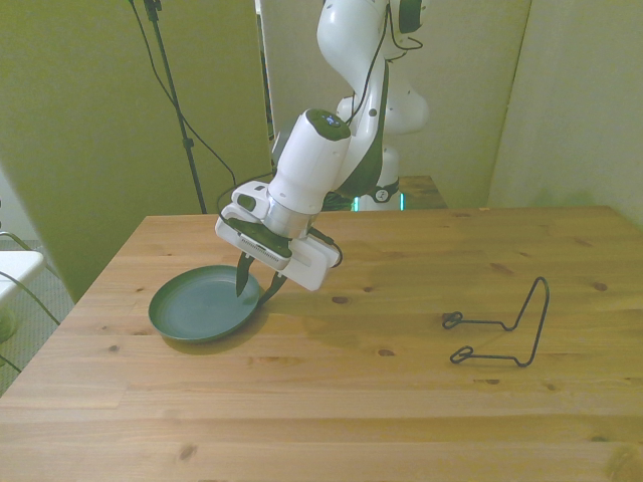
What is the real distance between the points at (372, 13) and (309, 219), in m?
0.367
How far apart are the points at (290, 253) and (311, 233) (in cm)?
4.8
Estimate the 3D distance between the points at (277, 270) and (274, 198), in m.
0.138
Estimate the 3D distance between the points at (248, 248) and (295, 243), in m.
0.086
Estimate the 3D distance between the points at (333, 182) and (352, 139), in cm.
11.2
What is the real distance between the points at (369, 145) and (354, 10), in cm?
22.0
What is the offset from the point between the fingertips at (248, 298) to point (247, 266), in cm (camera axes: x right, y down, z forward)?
0.5, -6.0, -3.6
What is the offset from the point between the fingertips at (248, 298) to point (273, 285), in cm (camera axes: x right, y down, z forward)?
5.1, -2.8, -4.3
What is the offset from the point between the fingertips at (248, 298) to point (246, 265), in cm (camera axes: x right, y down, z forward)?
0.4, -6.2, -4.1
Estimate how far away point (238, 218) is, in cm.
62.2
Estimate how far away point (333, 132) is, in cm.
51.5
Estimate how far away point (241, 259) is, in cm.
65.7
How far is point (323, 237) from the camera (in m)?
0.601
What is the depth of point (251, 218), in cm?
59.8
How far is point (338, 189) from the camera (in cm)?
64.2
